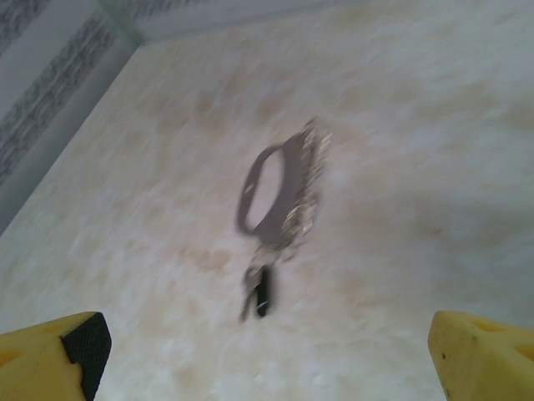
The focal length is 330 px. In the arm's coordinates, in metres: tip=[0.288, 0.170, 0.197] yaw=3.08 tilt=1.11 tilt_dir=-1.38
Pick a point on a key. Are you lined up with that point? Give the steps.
Key: at (261, 293)
Where the gripper would land, going straight down: (386, 386)
Error right in the image ~ -0.098 m
Error up in the image ~ 0.082 m
Image right, in the arm's axes = (cos(yaw), sin(yaw)) = (cos(3.08), sin(3.08)) = (-0.998, 0.062)
Image up, in the arm's axes = (-sin(yaw), cos(yaw)) = (-0.062, -0.998)
Move = error right * image right + error up * image up = -0.098 * (-0.998, 0.062) + 0.082 * (-0.062, -0.998) = (0.093, -0.088) m
Target = tip + move = (0.288, 0.170) + (0.093, -0.088) = (0.381, 0.082) m
Length of the move = sqrt(0.093**2 + (-0.088)**2) = 0.128 m
Lined up (within 0.02 m)? 0.128 >= 0.02, so no
